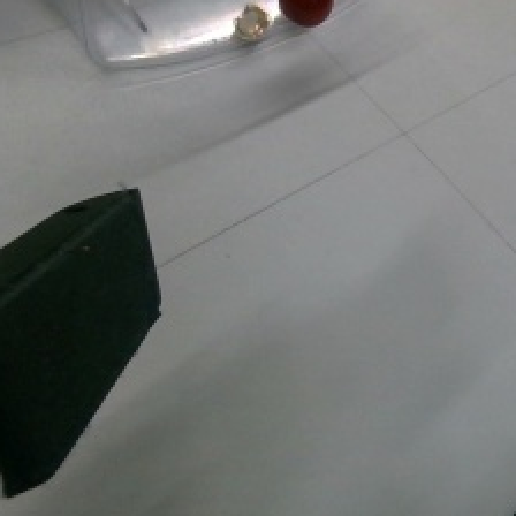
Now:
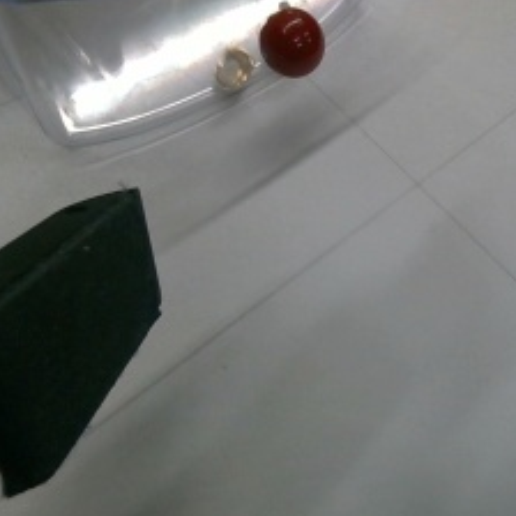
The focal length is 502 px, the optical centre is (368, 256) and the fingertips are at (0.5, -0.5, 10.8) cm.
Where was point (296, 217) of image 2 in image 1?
[297, 148]
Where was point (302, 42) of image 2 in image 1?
out of view
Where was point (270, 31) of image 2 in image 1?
out of view
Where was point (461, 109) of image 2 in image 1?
[447, 79]
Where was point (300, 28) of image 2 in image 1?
out of view
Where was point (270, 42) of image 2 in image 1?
out of view
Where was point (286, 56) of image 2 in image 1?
[300, 6]
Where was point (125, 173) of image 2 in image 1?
[152, 99]
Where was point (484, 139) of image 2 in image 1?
[466, 105]
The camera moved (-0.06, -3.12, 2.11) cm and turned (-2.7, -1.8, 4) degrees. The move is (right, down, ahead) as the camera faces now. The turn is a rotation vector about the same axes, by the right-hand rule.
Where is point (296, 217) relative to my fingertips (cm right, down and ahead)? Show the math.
Match in image 1: (297, 148)
Lens distortion: small
With the camera's turn undone = (297, 148) rotated by (2.7, 1.8, -4) degrees = (304, 128)
Shift in y = 128 - 217 = -89 px
Pixels from centre = 128 - 256 = -128 px
Depth = (focal length · move down - pixels from centre · move ahead) / shift = (502 · (-3.12) - (-128) · 2.11) / (-89) = (-1566.24 - (-270.08)) / (-89) = -1296.16 / (-89) = 14.6 cm
Right of the camera = (x - centre x) · depth / focal length = (296 - 368) · 14.6 / 502 = -2.1 cm
Down from the camera = (y - centre y) · depth / focal length = (217 - 256) · 14.6 / 502 = -1.1 cm
Offset = (right, down, depth) - fingertips = (-2.1, -1.1, 14.6) - (0.5, -0.5, 10.8) = (-2.6, -0.6, 3.8) cm
Would closing now pinch that exact spot? no
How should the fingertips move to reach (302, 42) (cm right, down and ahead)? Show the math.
Match in image 1: out of view, so can't triangulate
Depth by eye ≈ 13.0 cm
Right of the camera = (x - centre x) · depth / focal length = (302 - 368) · 13.0 / 502 = -1.7 cm
Down from the camera = (y - centre y) · depth / focal length = (42 - 256) · 13.0 / 502 = -5.5 cm
Offset = (right, down, depth) - fingertips = (-1.7, -5.5, 13.0) - (0.5, -0.5, 10.8) = (-2.2, -5.0, 2.2) cm
Would closing now pinch that exact spot? no
